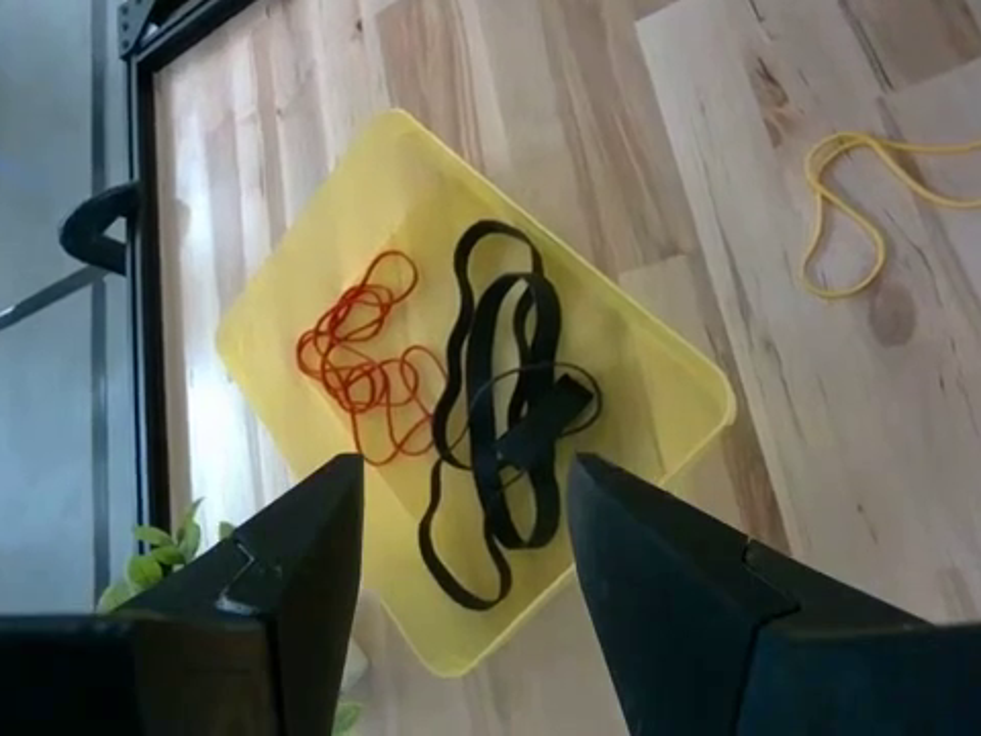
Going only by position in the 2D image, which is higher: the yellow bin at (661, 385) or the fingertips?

The yellow bin at (661, 385).

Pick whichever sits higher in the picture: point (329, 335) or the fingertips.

Point (329, 335).

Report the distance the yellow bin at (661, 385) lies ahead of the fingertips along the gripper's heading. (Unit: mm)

217 mm.

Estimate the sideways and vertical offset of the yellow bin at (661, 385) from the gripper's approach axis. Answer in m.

Right by 0.113 m, down by 0.064 m.

